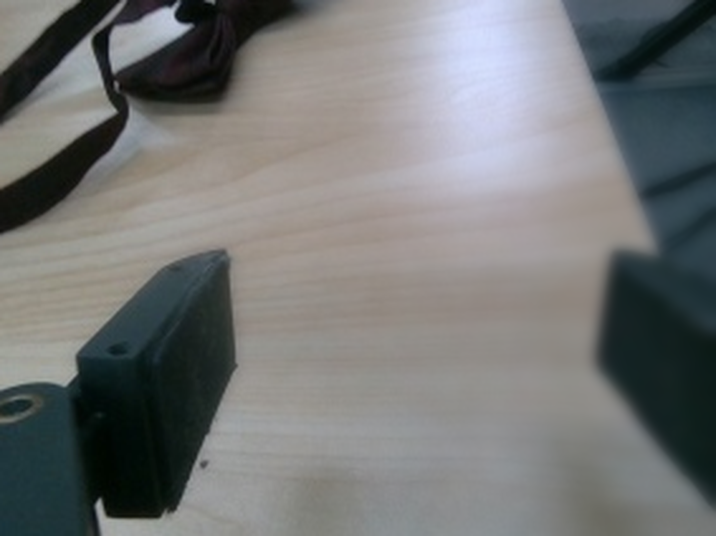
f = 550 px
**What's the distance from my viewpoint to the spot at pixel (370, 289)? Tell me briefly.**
It's 15.4cm away.

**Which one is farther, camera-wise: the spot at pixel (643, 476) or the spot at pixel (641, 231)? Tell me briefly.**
The spot at pixel (641, 231) is the farther one.

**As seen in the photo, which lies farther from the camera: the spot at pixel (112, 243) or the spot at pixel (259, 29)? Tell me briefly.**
The spot at pixel (259, 29) is the more distant one.

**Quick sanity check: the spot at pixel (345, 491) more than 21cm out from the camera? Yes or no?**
no

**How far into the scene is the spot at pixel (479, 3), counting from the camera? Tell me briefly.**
25.0cm.

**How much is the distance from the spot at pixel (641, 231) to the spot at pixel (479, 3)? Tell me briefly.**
About 15.0cm, straight-line.

